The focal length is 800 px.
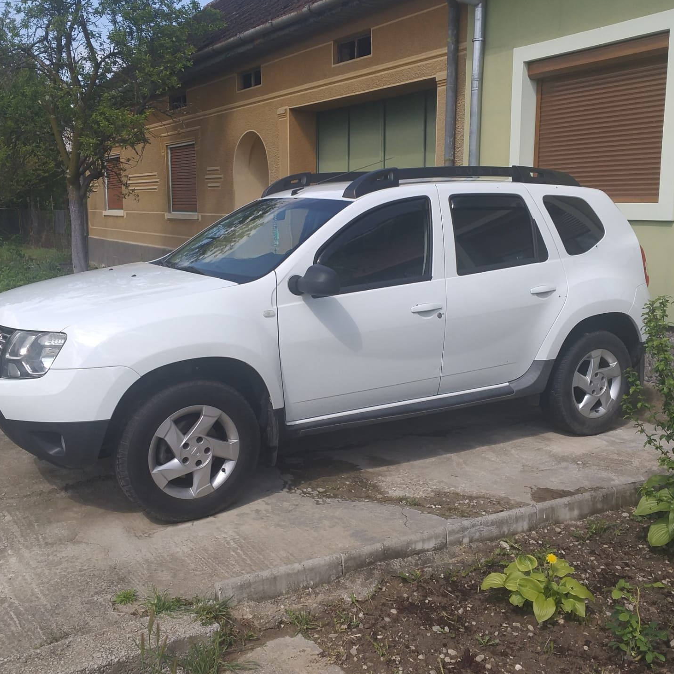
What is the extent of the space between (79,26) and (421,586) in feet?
36.9

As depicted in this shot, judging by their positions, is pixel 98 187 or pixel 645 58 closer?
pixel 645 58

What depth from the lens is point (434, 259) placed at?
4986mm

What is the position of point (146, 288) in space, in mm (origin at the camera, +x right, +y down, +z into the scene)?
(-1073, -271, 4488)

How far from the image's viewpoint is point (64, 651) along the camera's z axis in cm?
287

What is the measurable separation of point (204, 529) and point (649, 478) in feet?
7.65

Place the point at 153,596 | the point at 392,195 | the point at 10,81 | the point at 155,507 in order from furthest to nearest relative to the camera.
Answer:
the point at 10,81
the point at 392,195
the point at 155,507
the point at 153,596

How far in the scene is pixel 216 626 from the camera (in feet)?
10.3

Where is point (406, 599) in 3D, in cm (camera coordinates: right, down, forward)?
(30, 115, 348)

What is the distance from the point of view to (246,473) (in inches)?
173

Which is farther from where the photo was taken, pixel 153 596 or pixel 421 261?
pixel 421 261

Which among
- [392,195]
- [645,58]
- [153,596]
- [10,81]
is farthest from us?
[10,81]

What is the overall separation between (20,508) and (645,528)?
11.2 ft

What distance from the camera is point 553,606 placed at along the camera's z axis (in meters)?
3.28

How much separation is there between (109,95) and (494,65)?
6.27m

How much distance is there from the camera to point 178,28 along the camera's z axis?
1211cm

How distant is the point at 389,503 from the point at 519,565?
3.84 ft

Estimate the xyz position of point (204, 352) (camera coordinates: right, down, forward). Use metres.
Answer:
(-0.70, 0.08, 4.20)

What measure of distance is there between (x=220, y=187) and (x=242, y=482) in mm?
10525

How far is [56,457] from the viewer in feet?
13.3

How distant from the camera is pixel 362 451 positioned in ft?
18.0

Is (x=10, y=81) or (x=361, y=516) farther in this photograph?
(x=10, y=81)

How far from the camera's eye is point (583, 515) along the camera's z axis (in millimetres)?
4345
